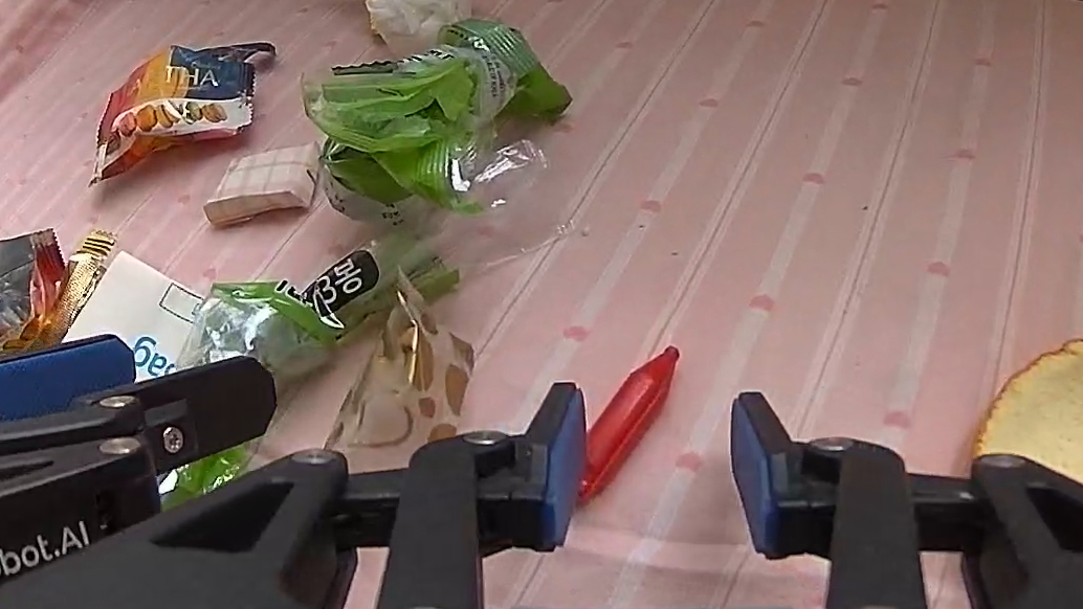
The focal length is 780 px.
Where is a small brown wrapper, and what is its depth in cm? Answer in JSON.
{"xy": [403, 402], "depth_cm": 17.3}
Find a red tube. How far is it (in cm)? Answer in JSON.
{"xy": [642, 392], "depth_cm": 18.6}
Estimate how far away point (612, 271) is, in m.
0.222
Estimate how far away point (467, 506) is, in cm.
7.8
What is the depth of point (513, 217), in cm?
24.0
